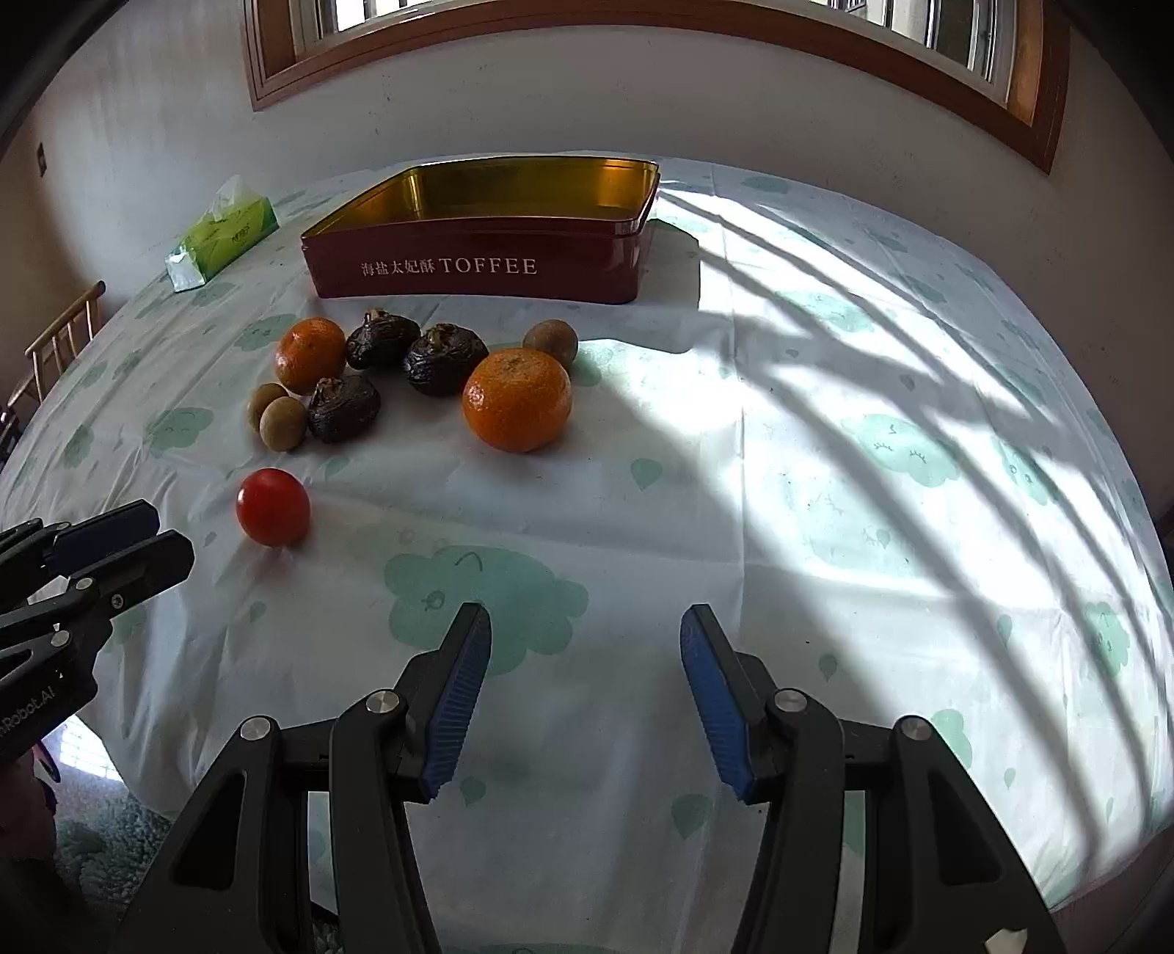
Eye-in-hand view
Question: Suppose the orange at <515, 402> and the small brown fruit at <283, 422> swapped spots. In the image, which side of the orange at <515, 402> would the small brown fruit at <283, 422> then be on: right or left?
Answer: Right.

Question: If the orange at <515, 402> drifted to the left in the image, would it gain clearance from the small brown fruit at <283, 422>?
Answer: No.

